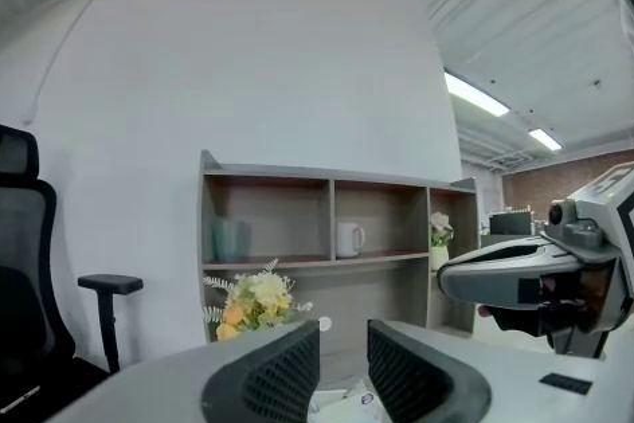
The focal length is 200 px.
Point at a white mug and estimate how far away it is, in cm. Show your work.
Pixel: (351, 235)
Endpoints: (350, 222), (350, 257)
Size in pixels = 257 - 222 = 35 px
True size ≈ 9.3 cm
Distance = focal length × true size / size in pixels = 200 × 9.3 / 35 = 53.1 cm
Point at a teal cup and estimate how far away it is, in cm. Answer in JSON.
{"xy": [229, 238], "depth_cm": 46.8}
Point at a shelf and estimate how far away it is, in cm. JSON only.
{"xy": [328, 263], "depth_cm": 48.8}
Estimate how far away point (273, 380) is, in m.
0.062
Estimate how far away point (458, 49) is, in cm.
153.0
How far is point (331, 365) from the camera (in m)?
0.541
